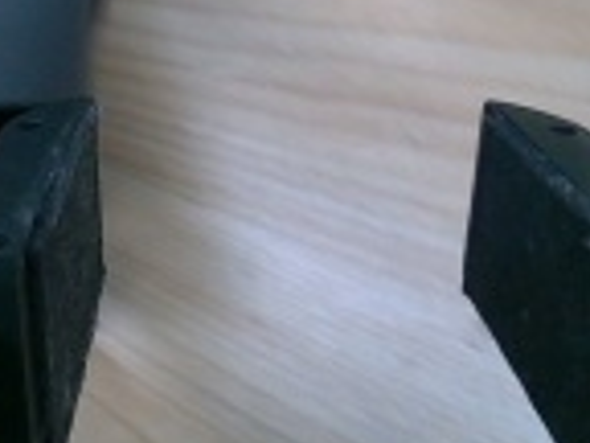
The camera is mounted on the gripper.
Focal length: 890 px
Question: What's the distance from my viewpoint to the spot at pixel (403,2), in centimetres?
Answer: Somewhere near 20.1 centimetres.

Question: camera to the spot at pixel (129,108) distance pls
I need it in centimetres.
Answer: 18.9 centimetres or so.

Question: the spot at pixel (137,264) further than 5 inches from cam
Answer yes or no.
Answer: Yes.

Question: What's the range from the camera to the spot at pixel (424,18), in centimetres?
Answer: Roughly 19.9 centimetres from the viewpoint.

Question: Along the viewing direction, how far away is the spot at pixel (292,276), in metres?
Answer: 0.168 metres, roughly.

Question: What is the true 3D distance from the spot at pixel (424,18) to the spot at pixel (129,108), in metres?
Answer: Just about 0.068 metres.

